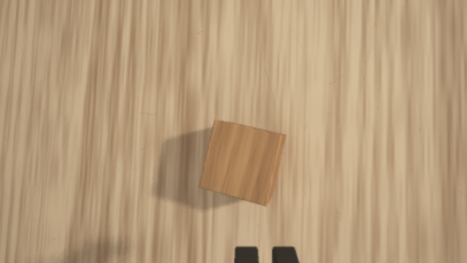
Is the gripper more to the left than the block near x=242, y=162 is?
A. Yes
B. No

B

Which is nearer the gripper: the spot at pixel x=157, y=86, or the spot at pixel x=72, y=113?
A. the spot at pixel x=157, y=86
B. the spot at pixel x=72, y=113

A

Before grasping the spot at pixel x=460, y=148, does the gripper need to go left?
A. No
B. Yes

A

